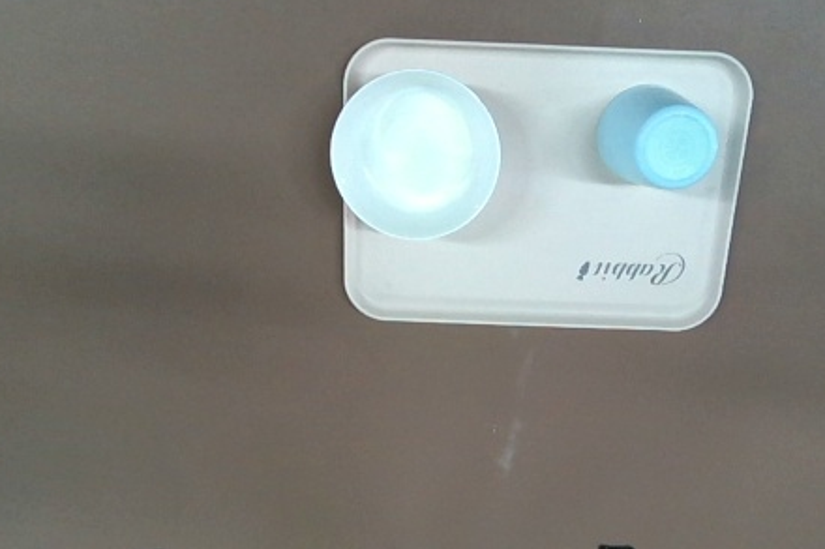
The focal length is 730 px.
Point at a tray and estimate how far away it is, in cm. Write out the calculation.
Position in the image: (572, 246)
Endpoints: (538, 324), (550, 45)
Span in the image = √((550 - 538)² + (324 - 45)²) = 279 px
Physical span ≈ 22.2 cm
Depth = focal length × physical span / span in the image = 730 × 22.2 / 279 = 58.1 cm
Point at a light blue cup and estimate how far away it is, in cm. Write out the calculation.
Position in the image: (657, 139)
Endpoints: (635, 183), (679, 95)
Span in the image = √((679 - 635)² + (183 - 95)²) = 98 px
Physical span ≈ 6.4 cm
Depth = focal length × physical span / span in the image = 730 × 6.4 / 98 = 47.7 cm
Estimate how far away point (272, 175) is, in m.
0.575
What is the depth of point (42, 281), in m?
0.604
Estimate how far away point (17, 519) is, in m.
0.676
